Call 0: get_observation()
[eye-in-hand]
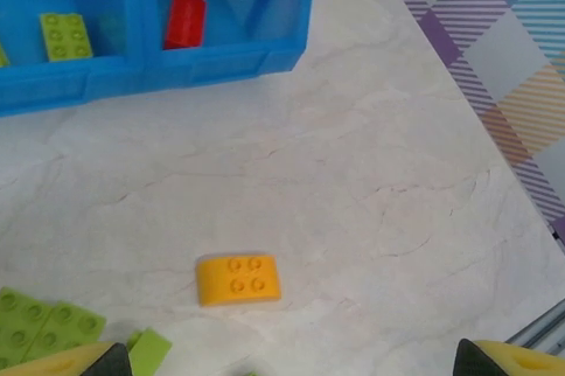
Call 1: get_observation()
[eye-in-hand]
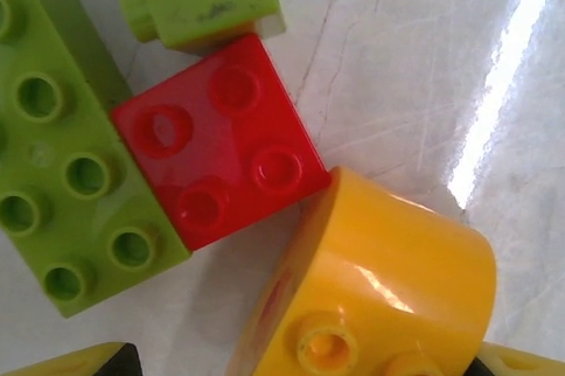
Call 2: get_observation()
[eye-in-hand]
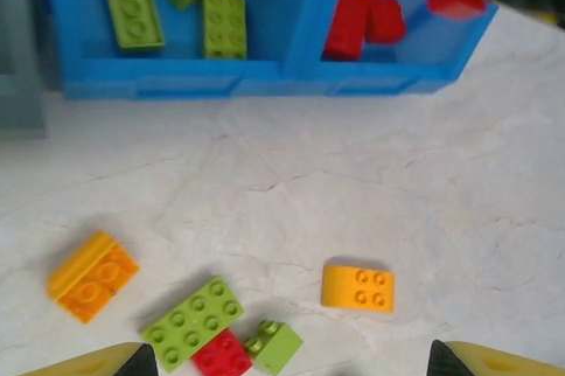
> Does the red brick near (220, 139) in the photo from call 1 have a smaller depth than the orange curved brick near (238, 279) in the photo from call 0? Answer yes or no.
yes
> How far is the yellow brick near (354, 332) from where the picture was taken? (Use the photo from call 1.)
7.3 centimetres
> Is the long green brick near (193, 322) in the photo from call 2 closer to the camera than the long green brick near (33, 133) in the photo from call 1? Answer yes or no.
no
